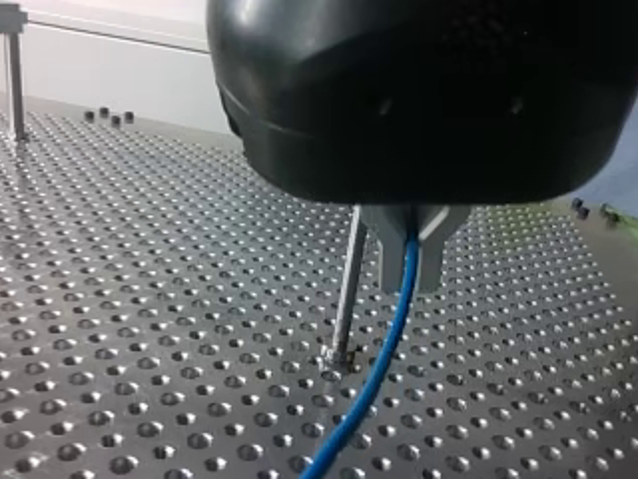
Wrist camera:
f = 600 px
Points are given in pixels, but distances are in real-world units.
| the point at <158, 100> to the point at <300, 348> straight line | 38.5 inches |
| measured depth of the point at <300, 348> | 12.2 inches |
| the point at <144, 388> distance to camera | 10.3 inches |
| larger camera distance the point at <152, 436> or the point at <615, 418> | the point at <615, 418> |
| nearer of the point at <158, 100> and the point at <629, 210> | the point at <629, 210> |
| depth of the point at <124, 56> | 46.1 inches |
| measured distance the point at <152, 436> to the point at <629, 210> | 26.7 inches |
